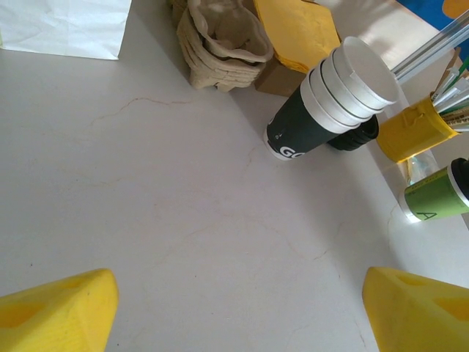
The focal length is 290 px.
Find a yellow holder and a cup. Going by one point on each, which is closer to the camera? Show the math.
Yellow holder: pixel (418, 128), depth ≈ 51.4 cm
Cup: pixel (438, 196), depth ≈ 45.5 cm
Comparison: 45.5 < 51.4
Closer: cup
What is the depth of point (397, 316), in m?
0.075
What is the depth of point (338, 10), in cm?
63.4
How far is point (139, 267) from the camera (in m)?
0.256
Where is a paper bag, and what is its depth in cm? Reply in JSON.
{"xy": [85, 28], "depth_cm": 28.4}
